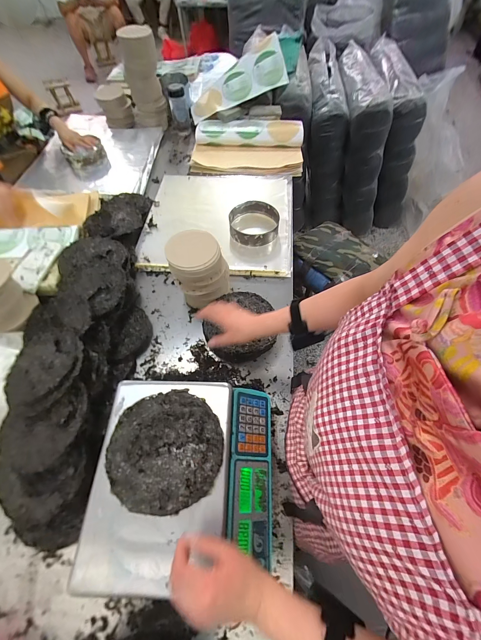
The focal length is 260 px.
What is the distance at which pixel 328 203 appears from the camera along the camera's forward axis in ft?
5.401

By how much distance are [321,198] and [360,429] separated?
1.664 meters

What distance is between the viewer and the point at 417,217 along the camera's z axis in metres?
1.746

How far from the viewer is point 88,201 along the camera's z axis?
41.25 inches

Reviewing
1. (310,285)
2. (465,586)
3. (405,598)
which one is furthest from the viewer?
(310,285)

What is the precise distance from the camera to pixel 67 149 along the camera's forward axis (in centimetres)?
127.2

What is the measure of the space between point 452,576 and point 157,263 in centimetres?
93.0

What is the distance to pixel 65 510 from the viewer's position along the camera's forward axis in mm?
515

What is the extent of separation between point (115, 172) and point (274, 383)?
50.59 inches

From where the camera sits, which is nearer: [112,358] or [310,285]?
[112,358]

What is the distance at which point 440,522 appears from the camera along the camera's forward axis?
0.518 feet

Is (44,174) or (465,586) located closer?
(465,586)

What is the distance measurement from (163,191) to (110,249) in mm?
395

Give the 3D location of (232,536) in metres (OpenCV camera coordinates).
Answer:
(-0.014, 0.369, 0.433)

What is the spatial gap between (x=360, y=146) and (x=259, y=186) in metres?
0.669

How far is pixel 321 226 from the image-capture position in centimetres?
117.3

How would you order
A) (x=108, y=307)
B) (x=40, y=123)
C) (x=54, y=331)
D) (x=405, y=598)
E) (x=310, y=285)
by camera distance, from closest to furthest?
1. (x=405, y=598)
2. (x=54, y=331)
3. (x=108, y=307)
4. (x=310, y=285)
5. (x=40, y=123)

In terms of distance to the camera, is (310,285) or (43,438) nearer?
(43,438)

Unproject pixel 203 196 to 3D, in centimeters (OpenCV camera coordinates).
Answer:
(-15.0, -50.1, 109.5)

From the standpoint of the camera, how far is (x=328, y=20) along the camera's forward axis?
1793 millimetres

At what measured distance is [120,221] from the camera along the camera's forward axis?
993 millimetres

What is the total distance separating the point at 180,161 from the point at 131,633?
1541 millimetres

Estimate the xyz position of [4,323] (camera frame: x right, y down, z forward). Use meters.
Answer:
(-0.659, 0.012, 0.749)
